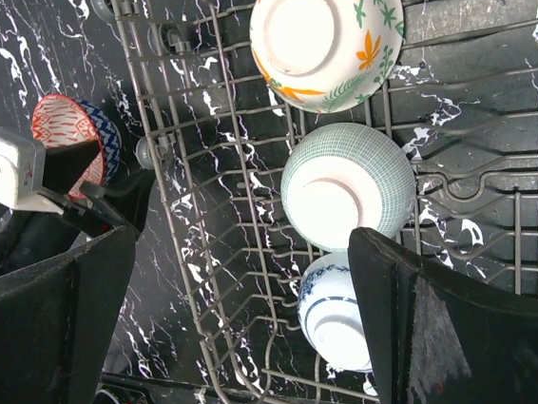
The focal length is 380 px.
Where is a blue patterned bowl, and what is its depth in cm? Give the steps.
Pixel: (328, 308)
Edge pixels: (316, 259), (341, 368)
Size in the image = sqrt((341 - 316)**2 + (368 - 259)**2) = 112 px
Actual size ~ 9.3 cm
Depth = focal length * actual size / size in the image = 380 * 9.3 / 112 = 31.6 cm
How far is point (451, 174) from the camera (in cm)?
25.7
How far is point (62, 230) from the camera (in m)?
0.32
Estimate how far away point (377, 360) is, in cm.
11.8
